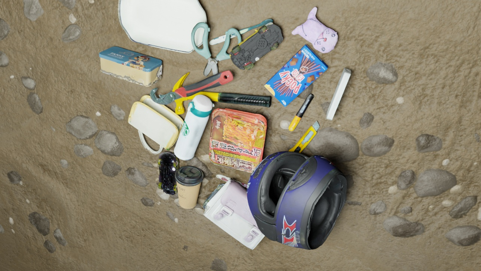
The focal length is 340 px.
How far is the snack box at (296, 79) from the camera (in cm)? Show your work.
Edge pixels: (274, 96), (317, 55)
Real size across the line of sight ~ 16.0 cm
Size in the image = sqrt((317 - 274)**2 + (96 - 55)**2) = 59 px
Distance = focal length * real size / size in the image = 340 * 16.0 / 59 = 92.2 cm
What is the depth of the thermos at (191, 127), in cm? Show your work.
Edge pixels: (205, 95), (180, 159)
Real size across the line of sight ~ 20.4 cm
Size in the image = sqrt((205 - 180)**2 + (159 - 95)**2) = 69 px
Distance = focal length * real size / size in the image = 340 * 20.4 / 69 = 100.5 cm
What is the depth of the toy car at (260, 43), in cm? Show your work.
Edge pixels: (233, 64), (279, 27)
Real size across the line of sight ~ 15.6 cm
Size in the image = sqrt((279 - 233)**2 + (64 - 27)**2) = 59 px
Distance = focal length * real size / size in the image = 340 * 15.6 / 59 = 89.9 cm
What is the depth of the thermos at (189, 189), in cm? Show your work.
Edge pixels: (192, 166), (181, 207)
Real size across the line of sight ~ 14.1 cm
Size in the image = sqrt((192 - 181)**2 + (207 - 166)**2) = 42 px
Distance = focal length * real size / size in the image = 340 * 14.1 / 42 = 114.1 cm
